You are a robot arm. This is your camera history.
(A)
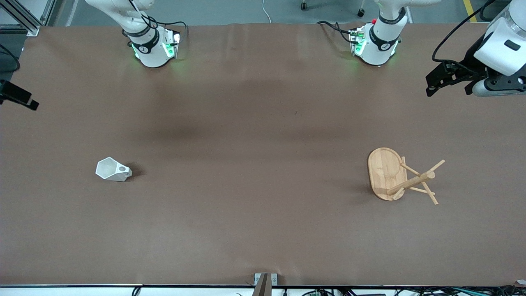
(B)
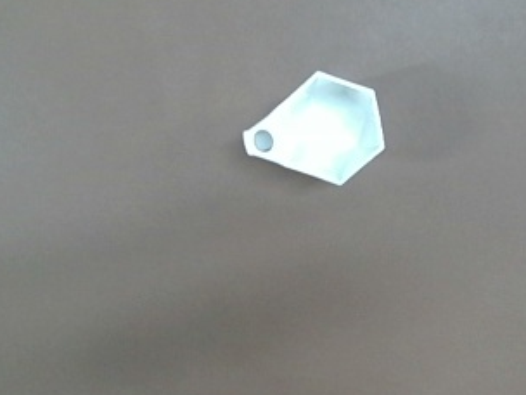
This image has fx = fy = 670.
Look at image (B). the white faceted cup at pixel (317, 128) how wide 102 millimetres
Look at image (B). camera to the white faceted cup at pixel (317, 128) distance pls 604 millimetres
